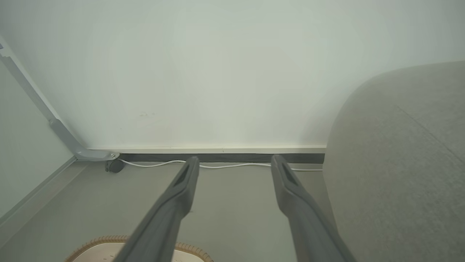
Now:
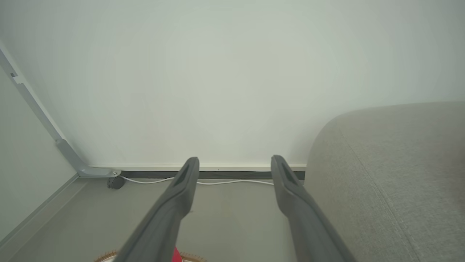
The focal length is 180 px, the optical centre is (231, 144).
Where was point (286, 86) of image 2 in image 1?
[304, 48]
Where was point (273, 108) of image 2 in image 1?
[288, 77]
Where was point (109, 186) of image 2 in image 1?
[107, 169]
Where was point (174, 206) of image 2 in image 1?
on the gripper
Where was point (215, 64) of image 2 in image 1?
[220, 22]
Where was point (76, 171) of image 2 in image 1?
[73, 154]
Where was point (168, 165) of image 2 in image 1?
[169, 147]
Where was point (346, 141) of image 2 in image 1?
[392, 102]
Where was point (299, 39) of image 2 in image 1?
out of view
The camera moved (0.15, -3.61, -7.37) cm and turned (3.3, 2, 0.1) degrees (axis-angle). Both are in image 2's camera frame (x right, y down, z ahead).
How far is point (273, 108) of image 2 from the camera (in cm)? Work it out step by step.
In image 1: (288, 77)
Lens distortion: small
Without the rotation = (288, 77) rotated by (-3.3, -2, -0.1) degrees = (280, 89)
Shift in y = 89 − 108 = -19 px
Pixels from centre = 89 − 144 = -55 px
Depth = (focal length × move down − pixels from centre × move ahead) / shift = (180 × (-3.61) − (-55) × (-7.37)) / (-19) = (-649.8 − 405.35) / (-19) = -1055.15 / (-19) = 55.5 cm
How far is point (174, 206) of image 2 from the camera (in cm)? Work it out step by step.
In image 1: it moves with the camera, so can't triangulate
Estimated depth ≈ 7.6 cm
